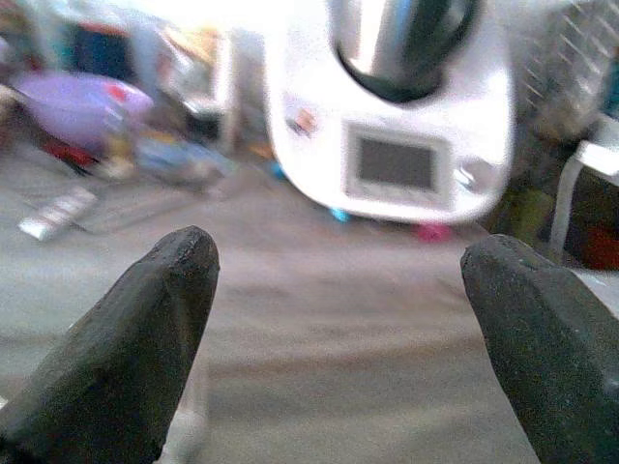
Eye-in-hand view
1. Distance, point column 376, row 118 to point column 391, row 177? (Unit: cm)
7.1cm.
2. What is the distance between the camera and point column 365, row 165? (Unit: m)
0.419m.
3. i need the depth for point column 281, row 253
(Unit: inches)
13.7in.
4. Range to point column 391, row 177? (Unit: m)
0.421m.
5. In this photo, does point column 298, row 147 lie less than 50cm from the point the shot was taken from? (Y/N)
Y.
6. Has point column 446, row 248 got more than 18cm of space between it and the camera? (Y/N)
Y.
